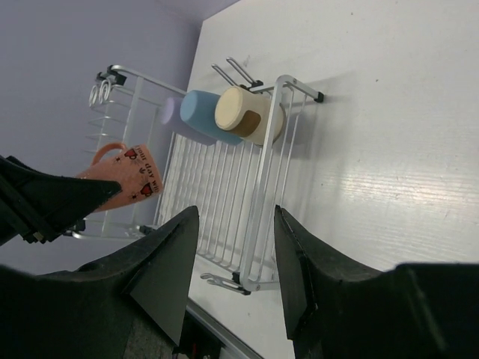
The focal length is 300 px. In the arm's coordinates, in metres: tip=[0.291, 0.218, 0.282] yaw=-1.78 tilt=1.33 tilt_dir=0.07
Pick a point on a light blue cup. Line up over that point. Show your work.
Light blue cup: at (198, 105)
Where the gripper would land: (428, 247)
Offset right in the image ≈ -0.231 m
Offset up in the image ≈ 0.221 m
Image right, in the arm's axes = (cos(yaw), sin(yaw)) = (cos(-1.78), sin(-1.78)) = (-0.208, -0.978)
Image up, in the arm's axes = (-sin(yaw), cos(yaw)) = (0.978, -0.208)
Move = offset right × image right + offset up × image up = -0.231 × (-0.208, -0.978) + 0.221 × (0.978, -0.208) = (0.264, 0.180) m
New position = tip + move = (0.291, 0.218) + (0.264, 0.180) = (0.555, 0.398) m
Length of the move = √(0.264² + 0.180²) = 0.320 m
Lined up before moving (within 0.02 m)? 0.320 ≥ 0.02, so no
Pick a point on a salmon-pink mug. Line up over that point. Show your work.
Salmon-pink mug: at (132, 167)
Where the gripper would land: (428, 247)
Offset right in the image ≈ -0.215 m
Offset up in the image ≈ 0.090 m
Image right, in the arm's axes = (cos(yaw), sin(yaw)) = (cos(-1.78), sin(-1.78)) = (-0.208, -0.978)
Image up, in the arm's axes = (-sin(yaw), cos(yaw)) = (0.978, -0.208)
Move = offset right × image right + offset up × image up = -0.215 × (-0.208, -0.978) + 0.090 × (0.978, -0.208) = (0.133, 0.192) m
New position = tip + move = (0.291, 0.218) + (0.133, 0.192) = (0.424, 0.410) m
Length of the move = √(0.133² + 0.192²) = 0.234 m
Lined up before moving (within 0.02 m)? 0.234 ≥ 0.02, so no
